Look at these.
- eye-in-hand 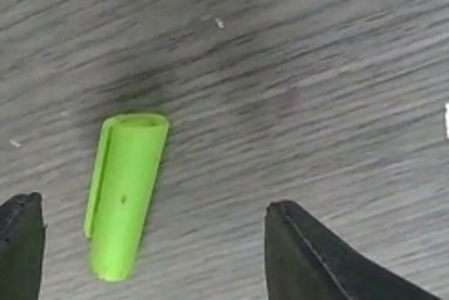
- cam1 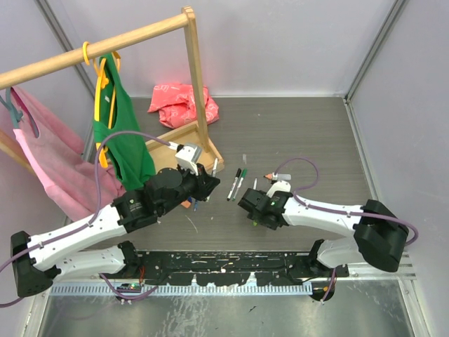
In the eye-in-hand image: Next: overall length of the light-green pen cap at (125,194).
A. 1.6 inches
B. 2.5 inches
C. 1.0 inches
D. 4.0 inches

A

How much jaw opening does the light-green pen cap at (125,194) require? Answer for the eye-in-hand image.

0.6 inches

